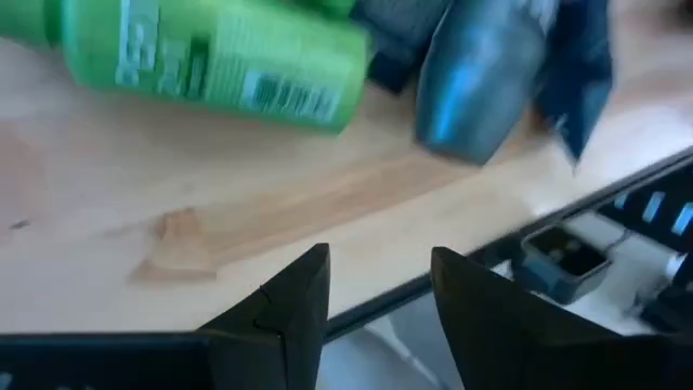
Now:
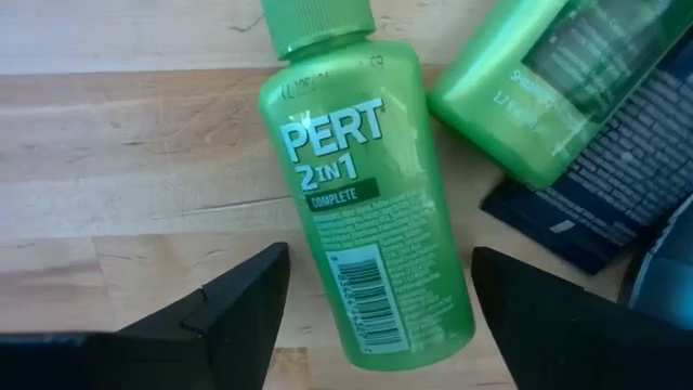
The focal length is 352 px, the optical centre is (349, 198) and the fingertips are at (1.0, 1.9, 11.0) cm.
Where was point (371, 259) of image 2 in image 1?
[258, 79]
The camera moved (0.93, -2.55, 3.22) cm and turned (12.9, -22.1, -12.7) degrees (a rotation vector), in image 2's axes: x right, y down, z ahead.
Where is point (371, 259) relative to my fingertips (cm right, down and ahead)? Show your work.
In image 1: (258, 79)
Lens distortion: small
With the camera's turn undone = (258, 79) rotated by (-12.9, 22.1, 12.7) degrees = (415, 162)
Parallax in y = 162 - 259 = -97 px
Pixels from centre = 162 - 198 = -36 px
Depth = (focal length * move down - pixels from centre * move ahead) / parallax = (352 * (-2.55) - (-36) * 3.22) / (-97) = (-897.6 - (-115.92)) / (-97) = -781.68 / (-97) = 8.1 cm
Right of the camera = (x - centre x) * depth / focal length = (371 - 349) * 8.1 / 352 = 0.5 cm
Down from the camera = (y - centre y) * depth / focal length = (259 - 198) * 8.1 / 352 = 1.4 cm
From the fingertips = (right, down, depth) - fingertips = (0.5, 1.4, 8.1) - (1.0, 1.9, 11.0) = (-0.5, -0.5, -2.9) cm
Would closing now pinch that exact spot? maybe
